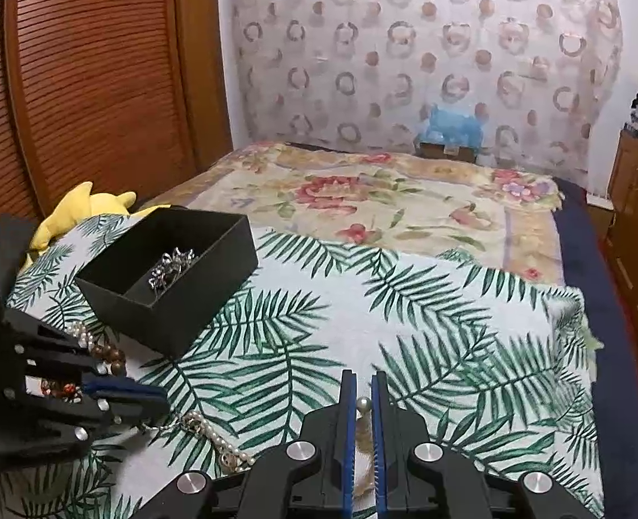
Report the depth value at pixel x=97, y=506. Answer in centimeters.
15.3
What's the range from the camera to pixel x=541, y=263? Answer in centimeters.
75.1
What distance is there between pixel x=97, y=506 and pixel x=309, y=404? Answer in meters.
0.169
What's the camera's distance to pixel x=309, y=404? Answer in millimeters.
211
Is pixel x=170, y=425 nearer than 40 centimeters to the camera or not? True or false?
true
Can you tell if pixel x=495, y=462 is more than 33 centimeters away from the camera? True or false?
false
